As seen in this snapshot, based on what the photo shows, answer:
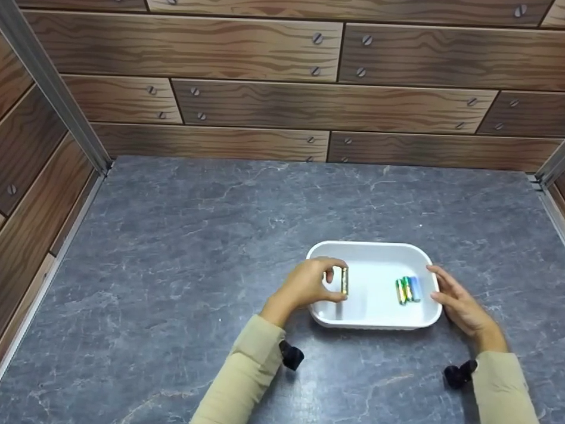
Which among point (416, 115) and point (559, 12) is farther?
point (416, 115)

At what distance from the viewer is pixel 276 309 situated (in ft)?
1.618

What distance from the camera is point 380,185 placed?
81.2 centimetres

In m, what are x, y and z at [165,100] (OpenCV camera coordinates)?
(-0.262, -0.252, 0.738)

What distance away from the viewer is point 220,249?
0.715 meters

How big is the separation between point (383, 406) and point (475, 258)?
37.2 cm

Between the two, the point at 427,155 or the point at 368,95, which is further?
the point at 427,155

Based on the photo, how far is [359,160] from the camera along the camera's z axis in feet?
2.783

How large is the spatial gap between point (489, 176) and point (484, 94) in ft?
0.822

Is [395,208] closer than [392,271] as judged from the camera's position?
No

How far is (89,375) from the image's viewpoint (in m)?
0.582

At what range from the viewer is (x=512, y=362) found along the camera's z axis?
1.574ft

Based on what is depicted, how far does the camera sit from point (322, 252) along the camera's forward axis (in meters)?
0.659

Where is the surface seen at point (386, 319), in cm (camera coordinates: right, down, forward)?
(19.7, 20.2, 60.6)

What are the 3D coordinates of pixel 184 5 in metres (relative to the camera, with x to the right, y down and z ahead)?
(-0.171, -0.364, 0.572)

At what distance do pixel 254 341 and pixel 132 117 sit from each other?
2.006ft

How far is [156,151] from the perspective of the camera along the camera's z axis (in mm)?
863

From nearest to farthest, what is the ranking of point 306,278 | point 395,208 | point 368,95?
point 306,278 → point 368,95 → point 395,208

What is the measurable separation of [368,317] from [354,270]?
3.75 inches

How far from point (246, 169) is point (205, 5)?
0.378 m

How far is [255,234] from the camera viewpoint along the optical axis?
733mm

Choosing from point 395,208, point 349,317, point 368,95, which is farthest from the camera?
point 395,208

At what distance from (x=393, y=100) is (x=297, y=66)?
0.227 meters
